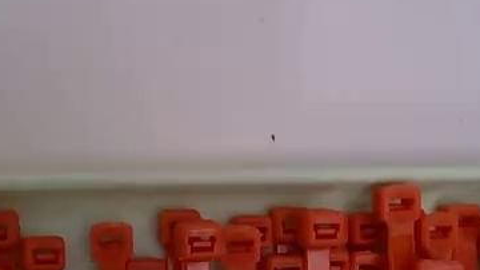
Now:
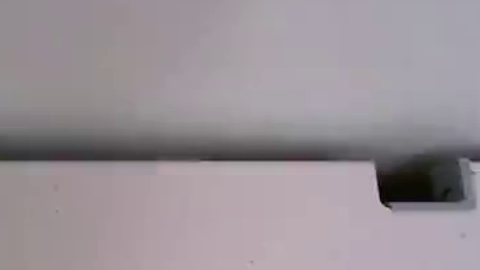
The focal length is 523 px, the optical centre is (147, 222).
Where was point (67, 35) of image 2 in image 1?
out of view
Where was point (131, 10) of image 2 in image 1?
out of view
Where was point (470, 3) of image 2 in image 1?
out of view
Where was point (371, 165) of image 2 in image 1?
out of view
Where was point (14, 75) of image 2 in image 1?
out of view
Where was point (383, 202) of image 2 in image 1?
out of view
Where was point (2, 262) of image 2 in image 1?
out of view
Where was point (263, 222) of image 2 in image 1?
out of view
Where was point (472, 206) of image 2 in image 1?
out of view
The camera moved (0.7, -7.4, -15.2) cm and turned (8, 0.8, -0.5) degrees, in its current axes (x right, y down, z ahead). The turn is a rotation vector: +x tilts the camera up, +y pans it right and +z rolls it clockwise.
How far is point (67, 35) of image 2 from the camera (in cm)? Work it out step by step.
Match in image 1: out of view, so can't triangulate
Depth: about 21.9 cm
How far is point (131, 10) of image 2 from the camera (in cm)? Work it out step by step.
Match in image 1: out of view, so can't triangulate
Depth: about 20.5 cm
